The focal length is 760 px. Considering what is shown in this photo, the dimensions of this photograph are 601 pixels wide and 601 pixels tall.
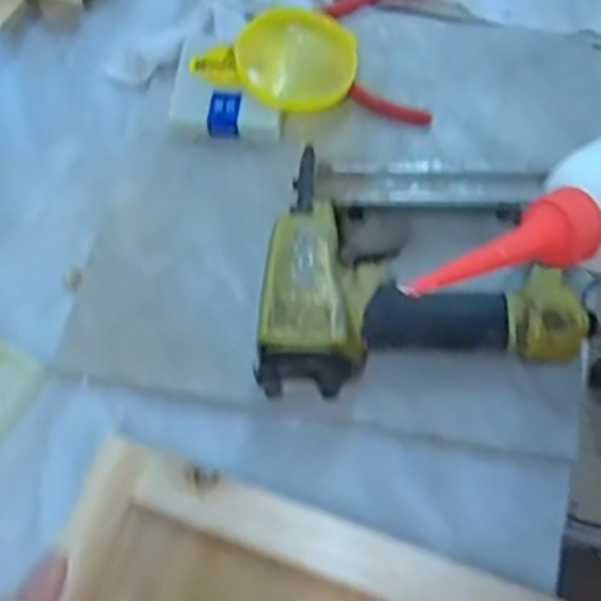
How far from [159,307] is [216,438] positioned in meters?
0.088

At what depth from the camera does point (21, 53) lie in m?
0.552

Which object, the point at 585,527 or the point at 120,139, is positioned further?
the point at 585,527

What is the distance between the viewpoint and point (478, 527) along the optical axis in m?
0.405

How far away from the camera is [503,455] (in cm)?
41.6

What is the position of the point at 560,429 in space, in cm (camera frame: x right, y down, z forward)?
(14.1, 6.9, 41.3)

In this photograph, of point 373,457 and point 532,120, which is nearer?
point 373,457

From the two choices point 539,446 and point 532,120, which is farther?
point 532,120

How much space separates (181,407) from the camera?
1.420ft

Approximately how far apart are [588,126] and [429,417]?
0.218 metres

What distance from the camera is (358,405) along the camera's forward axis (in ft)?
1.399

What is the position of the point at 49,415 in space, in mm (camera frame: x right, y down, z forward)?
(-143, 65, 441)

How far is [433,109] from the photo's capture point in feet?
1.635

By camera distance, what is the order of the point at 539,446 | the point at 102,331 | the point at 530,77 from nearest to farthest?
1. the point at 539,446
2. the point at 102,331
3. the point at 530,77

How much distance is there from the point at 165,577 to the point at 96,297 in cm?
16.8

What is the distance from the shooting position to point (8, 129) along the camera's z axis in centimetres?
52.6

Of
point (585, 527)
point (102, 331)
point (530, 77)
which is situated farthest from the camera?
point (585, 527)

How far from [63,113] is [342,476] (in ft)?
1.037

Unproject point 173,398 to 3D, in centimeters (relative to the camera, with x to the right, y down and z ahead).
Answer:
(-7.2, 5.5, 43.5)

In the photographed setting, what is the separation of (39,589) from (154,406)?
0.521 feet

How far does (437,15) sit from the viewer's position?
543 mm

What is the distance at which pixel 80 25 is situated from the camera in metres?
0.556

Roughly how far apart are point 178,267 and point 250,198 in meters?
0.064
